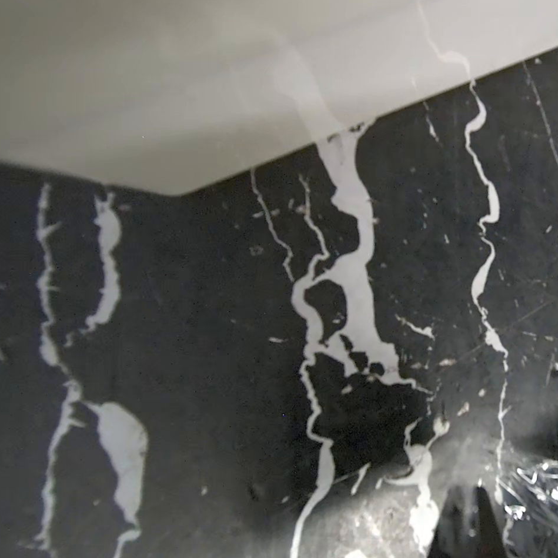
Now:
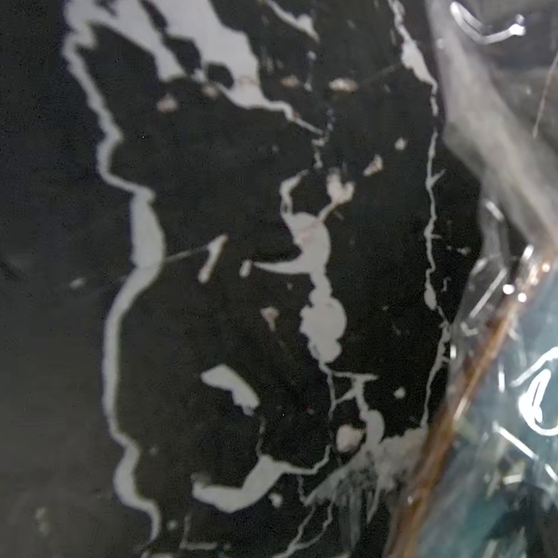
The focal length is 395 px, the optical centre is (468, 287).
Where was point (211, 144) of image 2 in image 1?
[368, 410]
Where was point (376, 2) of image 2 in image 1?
[471, 311]
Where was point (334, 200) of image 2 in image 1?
[437, 434]
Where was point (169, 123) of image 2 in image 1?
[346, 401]
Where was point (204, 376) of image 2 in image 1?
[346, 557]
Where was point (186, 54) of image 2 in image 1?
[360, 361]
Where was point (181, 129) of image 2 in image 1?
[352, 403]
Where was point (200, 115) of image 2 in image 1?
[364, 394]
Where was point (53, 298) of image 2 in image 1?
[272, 509]
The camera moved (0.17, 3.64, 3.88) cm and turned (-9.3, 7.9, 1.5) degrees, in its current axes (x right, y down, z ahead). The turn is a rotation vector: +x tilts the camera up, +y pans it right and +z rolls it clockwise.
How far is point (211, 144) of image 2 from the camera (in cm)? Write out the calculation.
In image 1: (368, 410)
Lens distortion: small, but non-square pixels can throw off triangulation
Depth ≈ 6.5 cm
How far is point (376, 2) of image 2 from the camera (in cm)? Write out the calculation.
In image 1: (471, 311)
Lens distortion: small, but non-square pixels can throw off triangulation
Depth ≈ 7.1 cm
